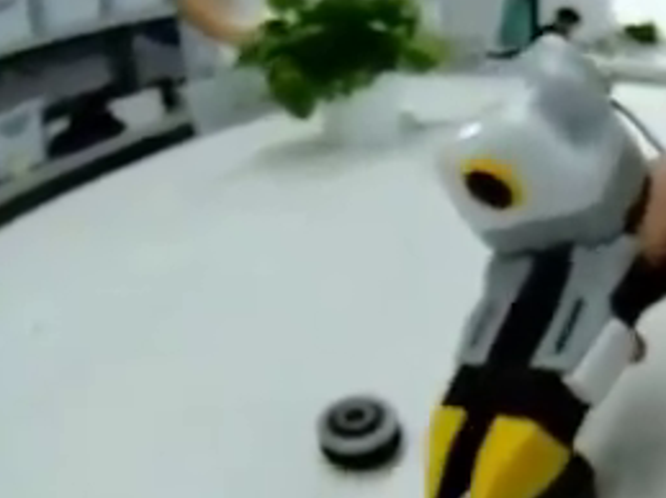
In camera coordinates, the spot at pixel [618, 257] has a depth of 7.5 inches.
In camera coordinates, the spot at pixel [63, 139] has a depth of 88.5 inches.
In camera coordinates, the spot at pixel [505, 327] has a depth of 9.0 inches.
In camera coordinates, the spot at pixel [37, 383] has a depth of 15.5 inches.
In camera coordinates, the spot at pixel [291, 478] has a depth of 10.2 inches.
